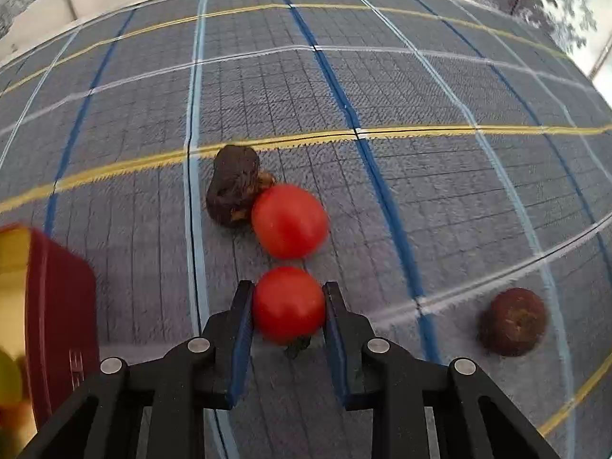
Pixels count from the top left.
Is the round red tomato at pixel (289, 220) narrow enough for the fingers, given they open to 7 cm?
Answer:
yes
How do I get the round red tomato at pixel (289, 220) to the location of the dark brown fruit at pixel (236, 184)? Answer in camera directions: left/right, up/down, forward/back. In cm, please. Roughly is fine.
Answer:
left by 2 cm, up by 1 cm and forward by 0 cm
